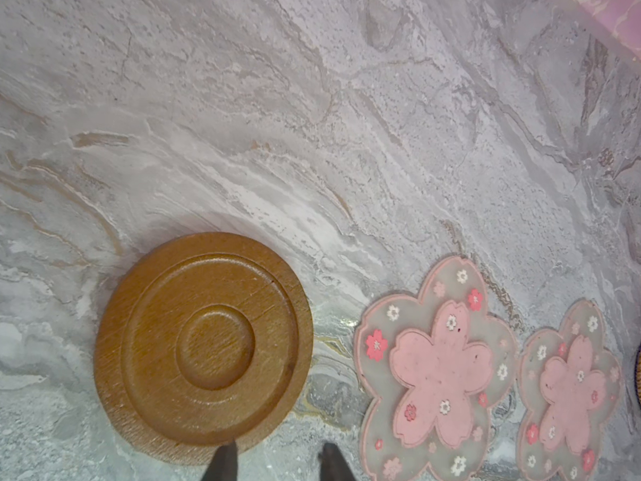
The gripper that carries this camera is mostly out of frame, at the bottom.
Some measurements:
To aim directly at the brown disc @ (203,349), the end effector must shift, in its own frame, down.
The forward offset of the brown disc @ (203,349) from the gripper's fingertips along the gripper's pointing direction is 3.3 in.
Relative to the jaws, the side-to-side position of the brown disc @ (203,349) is 1.5 in left.
